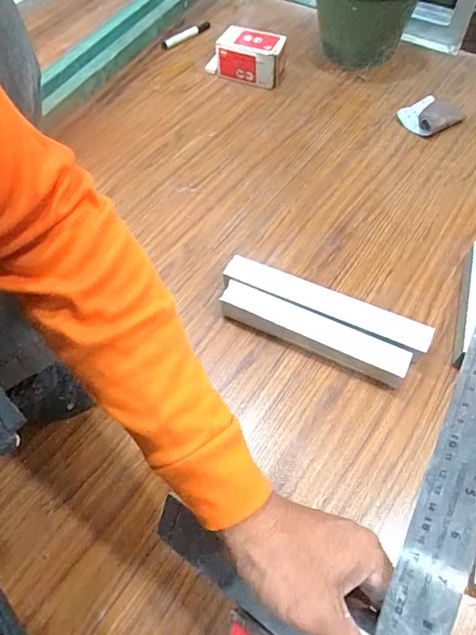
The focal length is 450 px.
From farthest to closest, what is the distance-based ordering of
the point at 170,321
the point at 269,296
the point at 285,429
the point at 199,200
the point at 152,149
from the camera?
the point at 152,149 > the point at 199,200 > the point at 269,296 > the point at 285,429 > the point at 170,321

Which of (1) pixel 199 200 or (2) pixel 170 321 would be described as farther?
(1) pixel 199 200

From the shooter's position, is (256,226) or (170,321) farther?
(256,226)

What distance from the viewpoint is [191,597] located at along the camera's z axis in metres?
0.459

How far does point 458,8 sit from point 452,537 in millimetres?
1092

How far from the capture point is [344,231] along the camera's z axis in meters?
0.723

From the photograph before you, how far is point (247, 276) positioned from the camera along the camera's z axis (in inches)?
24.90

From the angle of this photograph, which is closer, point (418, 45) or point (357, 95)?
point (357, 95)

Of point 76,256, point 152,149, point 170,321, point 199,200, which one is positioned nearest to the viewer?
point 76,256

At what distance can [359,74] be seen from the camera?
3.097ft

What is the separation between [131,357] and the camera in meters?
0.271

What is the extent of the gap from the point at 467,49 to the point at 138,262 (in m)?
1.107

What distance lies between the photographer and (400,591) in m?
0.256

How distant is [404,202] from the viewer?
0.752 meters

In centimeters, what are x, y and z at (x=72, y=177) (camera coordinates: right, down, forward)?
(-9.7, -8.2, 26.1)

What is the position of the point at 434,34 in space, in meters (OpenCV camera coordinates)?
(0.448, -0.645, 1.019)

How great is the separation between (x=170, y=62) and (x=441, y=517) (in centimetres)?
104.7

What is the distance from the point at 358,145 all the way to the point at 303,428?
21.64 inches

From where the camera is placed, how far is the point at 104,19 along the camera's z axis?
109.5 centimetres

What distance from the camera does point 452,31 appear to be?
1000 mm

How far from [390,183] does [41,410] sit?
655 mm

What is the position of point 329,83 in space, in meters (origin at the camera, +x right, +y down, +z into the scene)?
(0.192, -0.491, 0.937)

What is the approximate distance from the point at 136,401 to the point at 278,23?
127.4 centimetres
